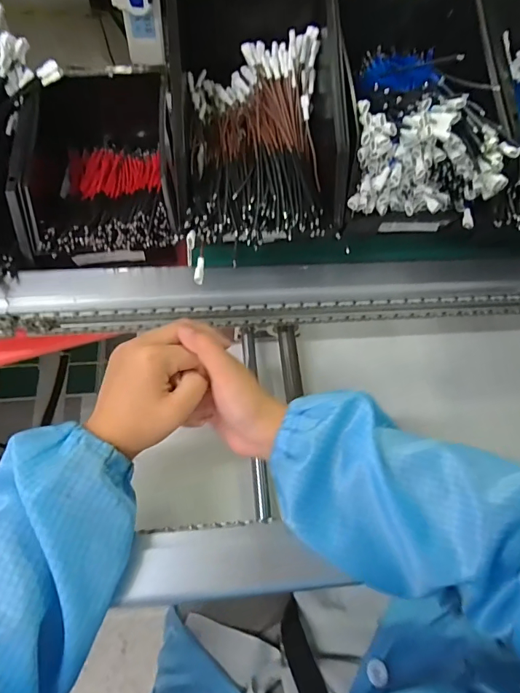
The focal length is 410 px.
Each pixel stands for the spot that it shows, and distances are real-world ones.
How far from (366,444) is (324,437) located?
0.031 meters

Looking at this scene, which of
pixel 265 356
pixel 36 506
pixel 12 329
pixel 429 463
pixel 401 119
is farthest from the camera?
pixel 265 356

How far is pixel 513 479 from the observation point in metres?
0.290

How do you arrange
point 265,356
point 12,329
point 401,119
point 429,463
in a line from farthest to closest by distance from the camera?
point 265,356 > point 12,329 > point 401,119 > point 429,463

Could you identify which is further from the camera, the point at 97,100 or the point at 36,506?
the point at 97,100

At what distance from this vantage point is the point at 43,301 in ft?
1.345

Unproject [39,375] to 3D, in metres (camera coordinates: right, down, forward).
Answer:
(-0.429, 0.057, 0.793)

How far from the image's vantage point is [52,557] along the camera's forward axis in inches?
10.23

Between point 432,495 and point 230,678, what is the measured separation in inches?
10.86

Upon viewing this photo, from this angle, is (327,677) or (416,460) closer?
(416,460)

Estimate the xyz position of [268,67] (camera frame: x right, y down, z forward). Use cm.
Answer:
(0.8, -29.3, 43.1)

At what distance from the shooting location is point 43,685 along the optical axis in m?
0.262

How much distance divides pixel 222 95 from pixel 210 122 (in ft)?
0.099

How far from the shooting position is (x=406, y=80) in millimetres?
407

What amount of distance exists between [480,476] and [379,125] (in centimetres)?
29.1

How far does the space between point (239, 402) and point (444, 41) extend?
447 millimetres

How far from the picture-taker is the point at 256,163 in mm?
398

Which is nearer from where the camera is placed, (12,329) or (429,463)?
(429,463)

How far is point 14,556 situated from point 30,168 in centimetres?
38.1

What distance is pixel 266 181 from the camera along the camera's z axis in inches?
15.34

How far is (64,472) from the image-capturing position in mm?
276

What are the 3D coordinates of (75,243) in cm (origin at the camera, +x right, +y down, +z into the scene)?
(-20.1, -11.2, 44.3)

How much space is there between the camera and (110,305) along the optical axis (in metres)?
0.418
